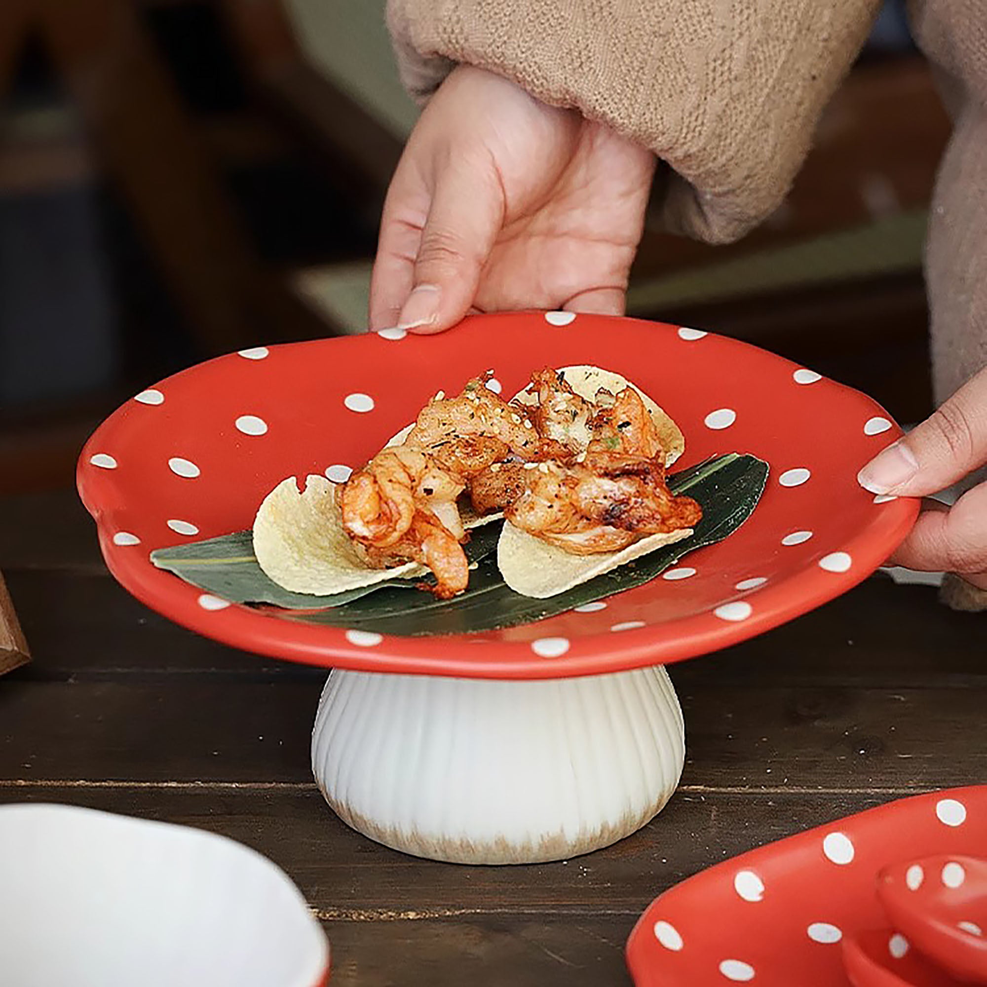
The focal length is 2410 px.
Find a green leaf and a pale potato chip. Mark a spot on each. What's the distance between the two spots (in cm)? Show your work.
Green leaf: at (486, 585), depth ≈ 72.0 cm
Pale potato chip: at (559, 563), depth ≈ 72.0 cm
Offset across the image ≈ 2.3 cm
Depth offset = 72.0 - 72.0 = 0.0 cm
Total distance = √(offset across the image² + depth offset²) = √(2.3² + 0.0²) = 2.3 cm
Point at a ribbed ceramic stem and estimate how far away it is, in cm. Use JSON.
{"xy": [498, 761], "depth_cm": 71.1}
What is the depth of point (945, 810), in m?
0.680
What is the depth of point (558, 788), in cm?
71.6
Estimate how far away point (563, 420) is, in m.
0.779
